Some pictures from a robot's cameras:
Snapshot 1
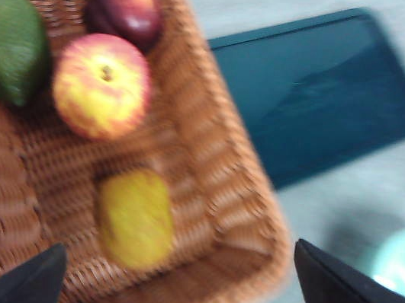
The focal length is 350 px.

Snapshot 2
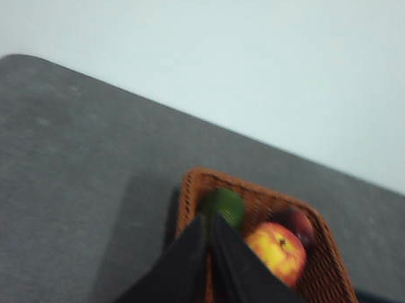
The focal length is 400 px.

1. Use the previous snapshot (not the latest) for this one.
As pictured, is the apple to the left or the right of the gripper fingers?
left
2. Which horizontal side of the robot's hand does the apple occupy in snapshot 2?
right
